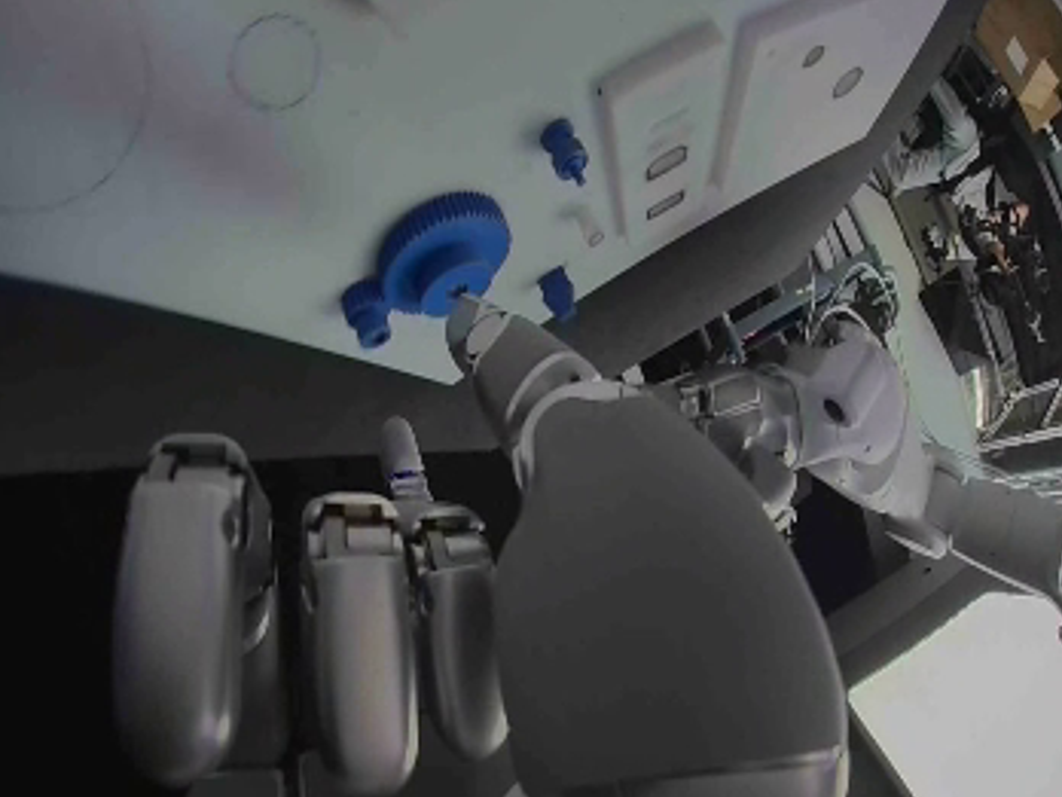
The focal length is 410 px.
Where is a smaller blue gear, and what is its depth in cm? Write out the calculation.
Location: (444, 248)
Edges: (382, 289), (501, 220)
Apparent size = √((501 - 382)² + (289 - 220)²) = 138 px
Actual size ≈ 5.4 cm
Distance from the camera = focal length × actual size / apparent size = 410 × 5.4 / 138 = 16.0 cm
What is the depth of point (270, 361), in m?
0.186
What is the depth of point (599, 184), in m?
0.179
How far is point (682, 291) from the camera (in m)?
0.405
